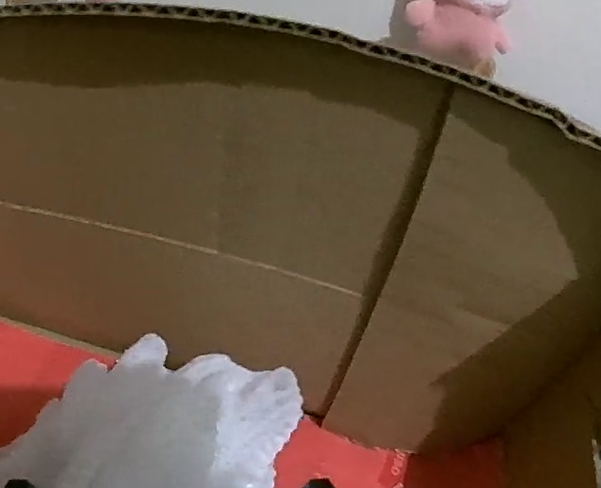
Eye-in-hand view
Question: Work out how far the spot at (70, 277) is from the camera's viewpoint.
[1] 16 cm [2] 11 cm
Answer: 1

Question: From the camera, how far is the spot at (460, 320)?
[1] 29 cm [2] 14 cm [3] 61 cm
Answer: 2

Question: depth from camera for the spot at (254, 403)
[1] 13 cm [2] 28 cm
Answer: 1

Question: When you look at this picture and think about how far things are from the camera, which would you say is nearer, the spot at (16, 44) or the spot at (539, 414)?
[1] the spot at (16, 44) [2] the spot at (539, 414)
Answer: 1

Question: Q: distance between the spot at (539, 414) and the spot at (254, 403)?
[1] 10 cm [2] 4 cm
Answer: 1

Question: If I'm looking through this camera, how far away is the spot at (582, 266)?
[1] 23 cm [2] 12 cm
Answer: 2

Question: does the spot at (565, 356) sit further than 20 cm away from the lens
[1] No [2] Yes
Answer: 1

